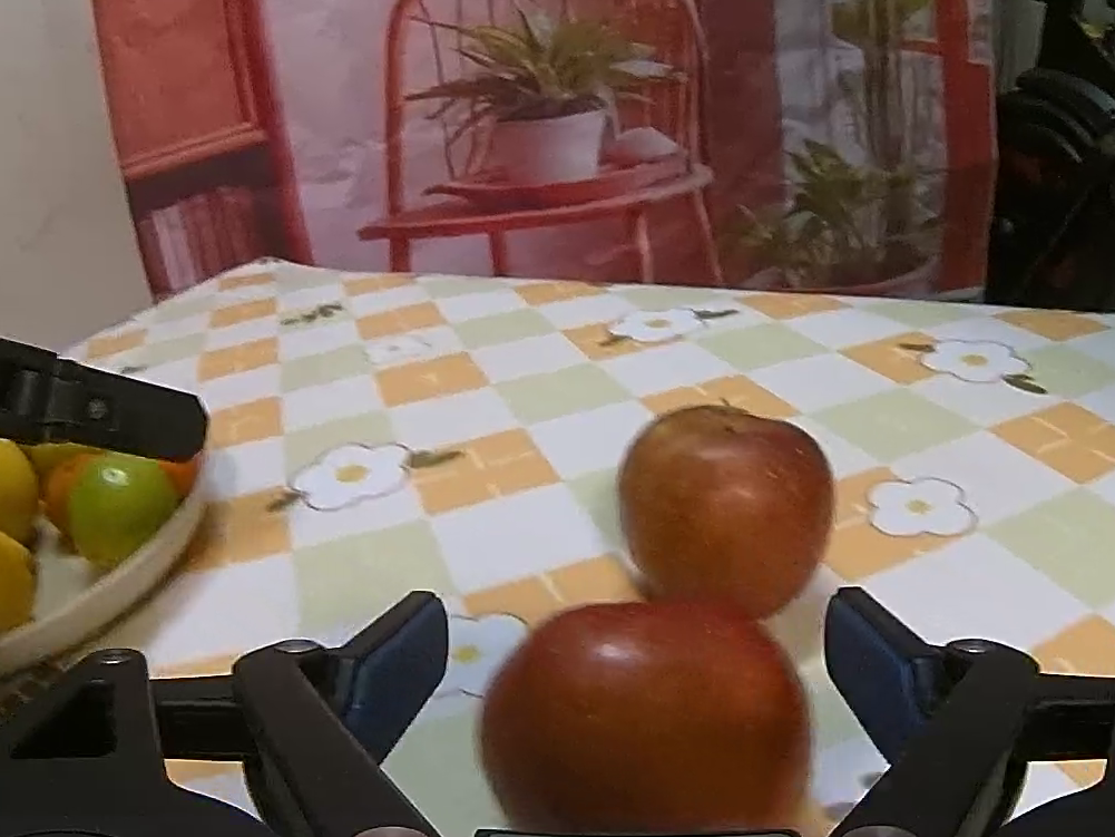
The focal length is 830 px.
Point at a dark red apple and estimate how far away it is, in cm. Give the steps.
Position in the image: (727, 497)
Edges: (618, 486), (830, 530)
Apparent size = √((830 − 618)² + (530 − 486)²) = 217 px
Physical size ≈ 6.1 cm
Distance from the camera = focal length × physical size ÷ apparent size = 830 × 6.1 ÷ 217 = 23.3 cm
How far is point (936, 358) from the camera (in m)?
0.402
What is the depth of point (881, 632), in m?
0.110
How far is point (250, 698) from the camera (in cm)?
7.9
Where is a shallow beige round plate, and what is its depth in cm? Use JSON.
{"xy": [77, 603], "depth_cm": 22.6}
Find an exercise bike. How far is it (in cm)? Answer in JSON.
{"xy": [1105, 215], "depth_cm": 112.2}
